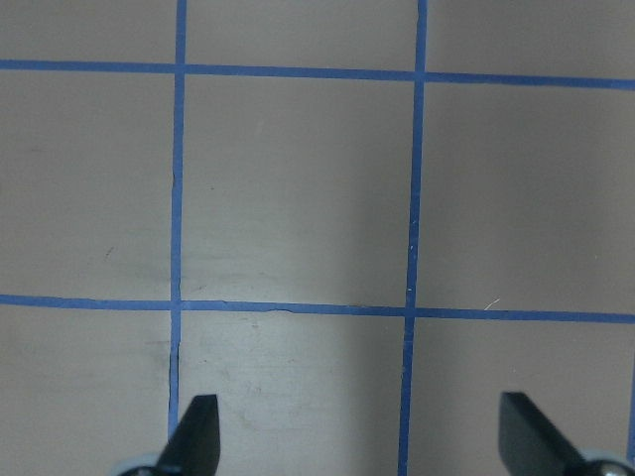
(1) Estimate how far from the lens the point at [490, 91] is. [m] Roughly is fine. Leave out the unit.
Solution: 0.46
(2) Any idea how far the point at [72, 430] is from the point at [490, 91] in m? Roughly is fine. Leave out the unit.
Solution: 0.55
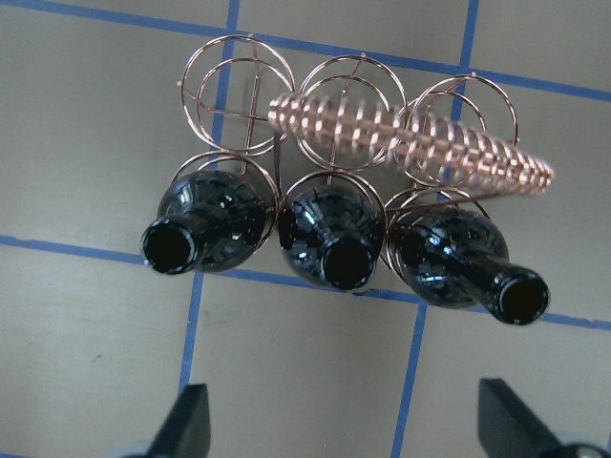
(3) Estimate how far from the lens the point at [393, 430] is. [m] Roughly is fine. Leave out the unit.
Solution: 0.48
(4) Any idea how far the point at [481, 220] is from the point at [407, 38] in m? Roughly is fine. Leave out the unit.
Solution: 0.23
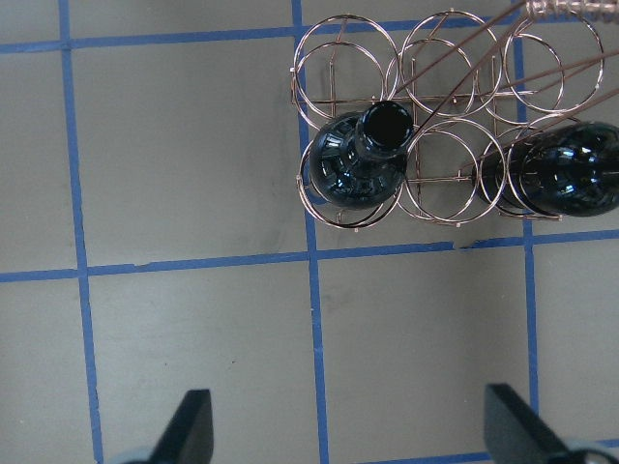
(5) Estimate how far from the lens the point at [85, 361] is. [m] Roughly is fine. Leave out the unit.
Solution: 0.48
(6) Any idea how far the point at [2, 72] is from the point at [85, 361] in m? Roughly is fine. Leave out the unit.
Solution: 0.32
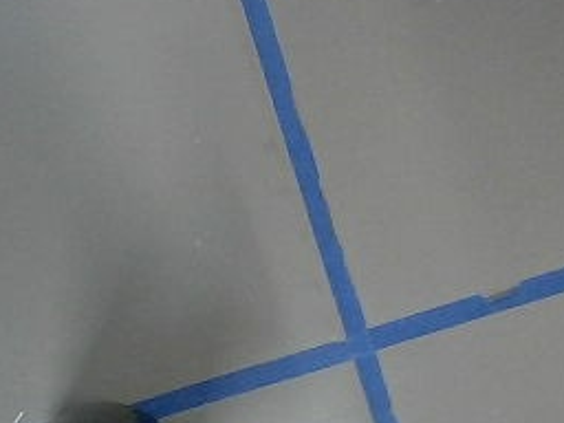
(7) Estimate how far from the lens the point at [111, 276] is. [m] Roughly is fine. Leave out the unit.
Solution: 0.44
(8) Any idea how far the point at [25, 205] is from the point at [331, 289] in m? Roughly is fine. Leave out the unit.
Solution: 0.14
